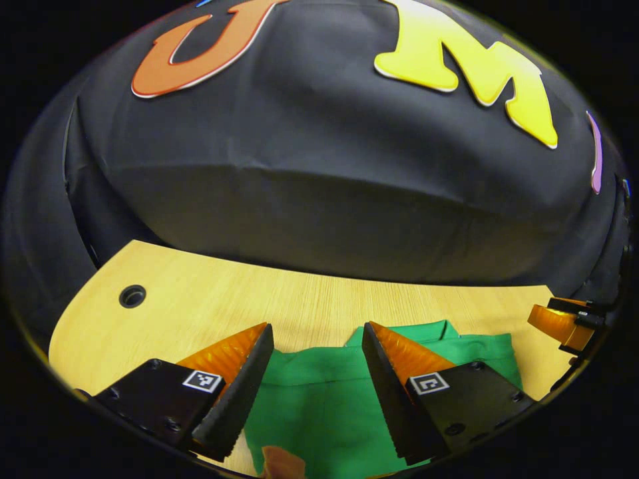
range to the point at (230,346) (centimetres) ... 10.1
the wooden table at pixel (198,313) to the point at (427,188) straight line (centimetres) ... 34.8
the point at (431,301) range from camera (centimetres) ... 29.9
